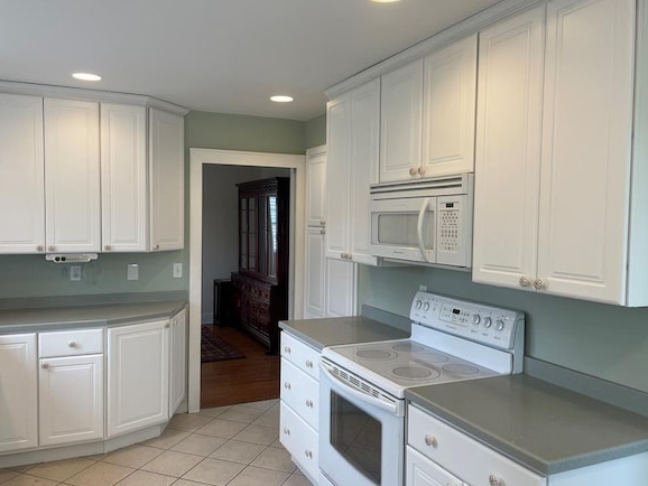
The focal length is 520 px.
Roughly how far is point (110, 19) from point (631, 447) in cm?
248

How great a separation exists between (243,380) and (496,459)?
3.70m

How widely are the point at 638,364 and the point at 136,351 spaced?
2858 millimetres

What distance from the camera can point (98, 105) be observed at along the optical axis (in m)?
3.52

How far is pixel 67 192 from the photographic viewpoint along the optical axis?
346 centimetres

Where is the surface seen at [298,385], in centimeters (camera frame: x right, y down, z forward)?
(-15, 82, 302)

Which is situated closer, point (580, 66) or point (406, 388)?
point (580, 66)

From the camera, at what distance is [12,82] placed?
3.25 meters

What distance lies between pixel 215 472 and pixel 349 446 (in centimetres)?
118

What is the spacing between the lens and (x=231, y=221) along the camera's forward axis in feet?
25.7

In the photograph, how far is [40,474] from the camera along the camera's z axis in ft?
10.2

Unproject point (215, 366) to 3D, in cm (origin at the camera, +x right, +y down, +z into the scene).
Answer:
(-113, 129, 544)

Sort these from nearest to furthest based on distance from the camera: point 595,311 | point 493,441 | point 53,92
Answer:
point 493,441 → point 595,311 → point 53,92

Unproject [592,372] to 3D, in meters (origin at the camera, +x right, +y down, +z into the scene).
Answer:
(0.99, 0.48, 1.95)

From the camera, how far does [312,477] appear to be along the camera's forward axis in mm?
2875

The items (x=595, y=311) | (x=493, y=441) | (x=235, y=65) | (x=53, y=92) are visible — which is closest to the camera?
(x=493, y=441)

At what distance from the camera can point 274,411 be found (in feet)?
13.8

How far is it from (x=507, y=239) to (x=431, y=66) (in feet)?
3.08

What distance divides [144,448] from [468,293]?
7.81 feet

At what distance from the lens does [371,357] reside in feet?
8.14

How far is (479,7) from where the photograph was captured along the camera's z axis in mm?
2071

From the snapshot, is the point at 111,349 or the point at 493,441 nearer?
the point at 493,441
